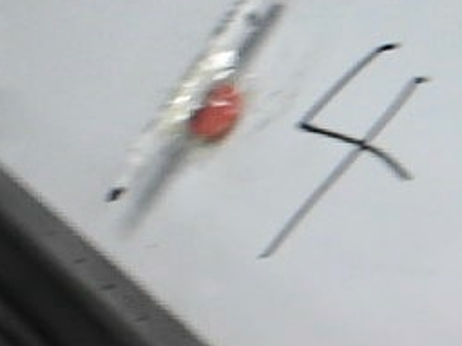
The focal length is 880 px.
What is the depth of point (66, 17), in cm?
53.7
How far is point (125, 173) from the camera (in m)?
0.42
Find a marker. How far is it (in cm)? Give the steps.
Position in the image: (207, 86)
Endpoints: (182, 79), (235, 117)
Apparent span = √((235 − 182)² + (117 − 79)²) = 65 px
True span ≈ 3.0 cm
Depth = focal length × true span / apparent span = 880 × 3.0 / 65 = 40.6 cm
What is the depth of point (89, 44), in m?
0.51
